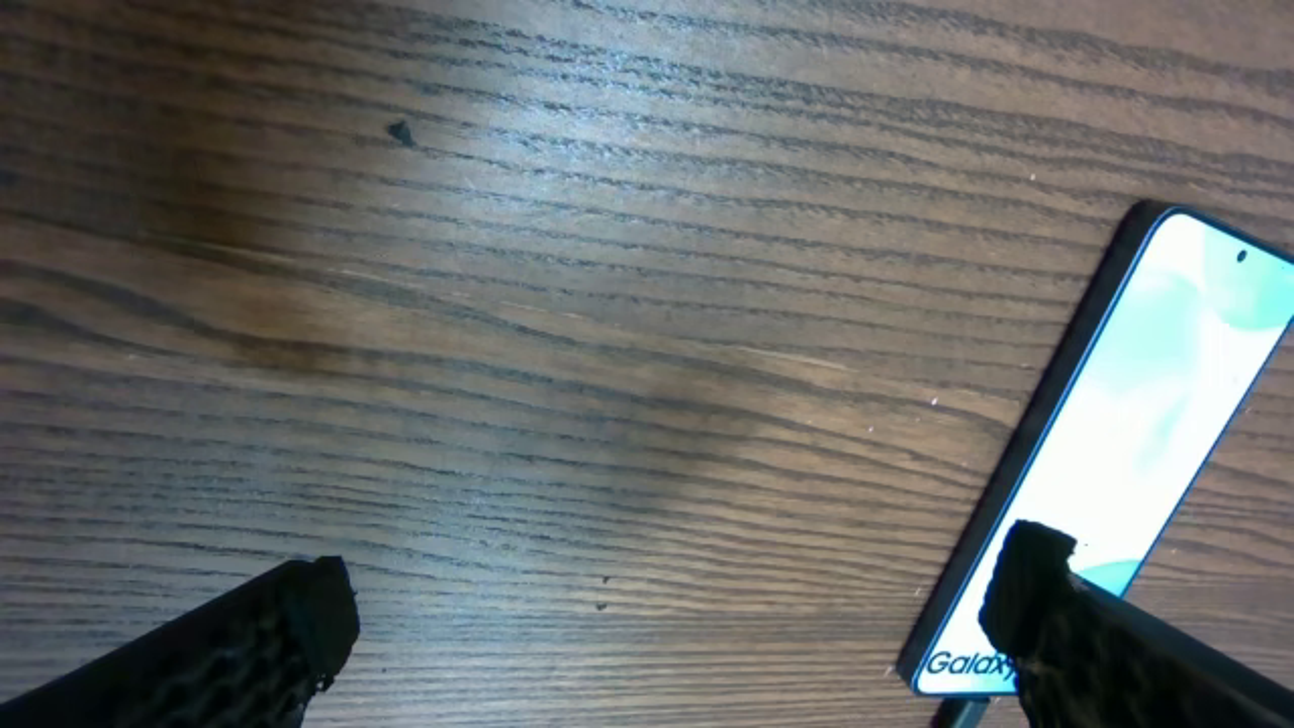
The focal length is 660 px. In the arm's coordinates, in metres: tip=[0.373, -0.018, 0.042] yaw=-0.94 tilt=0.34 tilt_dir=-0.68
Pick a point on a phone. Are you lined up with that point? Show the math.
Phone: pixel (1179, 324)
Where the gripper would land: (568, 442)
Error right in the image: about 0.167 m
Error up in the image: about 0.013 m
Image right, in the arm's axes = (cos(yaw), sin(yaw)) = (cos(-0.94), sin(-0.94)) = (0.590, -0.808)
Image up, in the arm's axes = (-sin(yaw), cos(yaw)) = (0.808, 0.590)
Move = error right * image right + error up * image up = 0.167 * (0.590, -0.808) + 0.013 * (0.808, 0.590) = (0.109, -0.127) m
Goal = tip + move = (0.373, -0.018) + (0.109, -0.127) = (0.482, -0.145) m
Length of the move = sqrt(0.109^2 + (-0.127)^2) = 0.167 m
Lined up (within 0.02 m)? 0.167 >= 0.02, so no
